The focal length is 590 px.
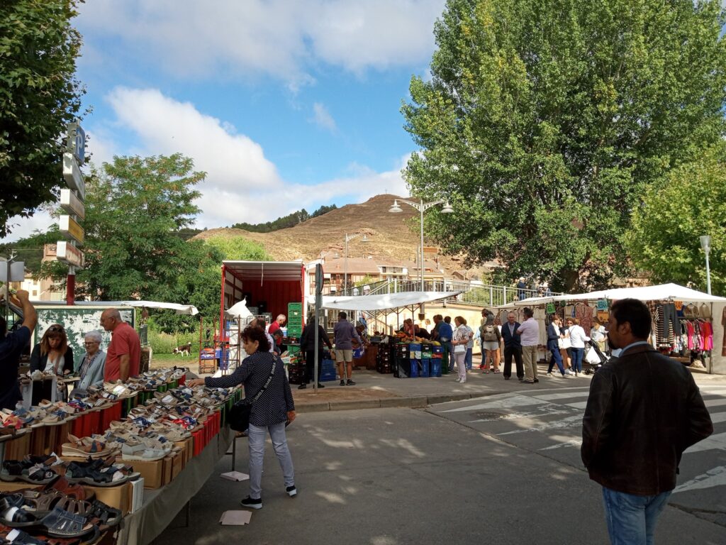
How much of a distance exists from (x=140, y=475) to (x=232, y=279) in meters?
18.7

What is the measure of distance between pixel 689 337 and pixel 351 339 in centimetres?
993

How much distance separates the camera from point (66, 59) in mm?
14047

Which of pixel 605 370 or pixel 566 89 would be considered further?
pixel 566 89

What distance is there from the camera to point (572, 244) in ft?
90.8

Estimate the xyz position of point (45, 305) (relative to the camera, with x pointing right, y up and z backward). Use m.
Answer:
(-6.59, -0.68, -12.20)

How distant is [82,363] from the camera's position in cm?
766

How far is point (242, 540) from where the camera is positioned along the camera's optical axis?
15.8ft

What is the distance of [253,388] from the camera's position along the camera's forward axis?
5.83 metres

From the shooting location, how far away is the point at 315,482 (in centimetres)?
651

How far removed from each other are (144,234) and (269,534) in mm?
29398

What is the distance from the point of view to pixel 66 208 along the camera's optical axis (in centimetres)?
941

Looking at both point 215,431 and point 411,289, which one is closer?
point 215,431

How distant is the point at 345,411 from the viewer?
11492 millimetres

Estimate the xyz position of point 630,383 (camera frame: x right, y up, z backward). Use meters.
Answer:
(1.41, -0.59, -3.10)

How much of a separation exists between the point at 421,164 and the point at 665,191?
11512 millimetres

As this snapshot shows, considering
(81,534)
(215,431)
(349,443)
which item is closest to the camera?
(81,534)

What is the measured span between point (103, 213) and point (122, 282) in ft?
12.3

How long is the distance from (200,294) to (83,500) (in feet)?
110

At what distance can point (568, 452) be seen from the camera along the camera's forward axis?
779 cm

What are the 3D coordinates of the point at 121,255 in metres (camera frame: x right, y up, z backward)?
(-12.83, 0.92, -31.22)

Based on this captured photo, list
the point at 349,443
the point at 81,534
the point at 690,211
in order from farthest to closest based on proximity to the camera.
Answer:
the point at 690,211 → the point at 349,443 → the point at 81,534

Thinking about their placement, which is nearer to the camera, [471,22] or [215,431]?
[215,431]
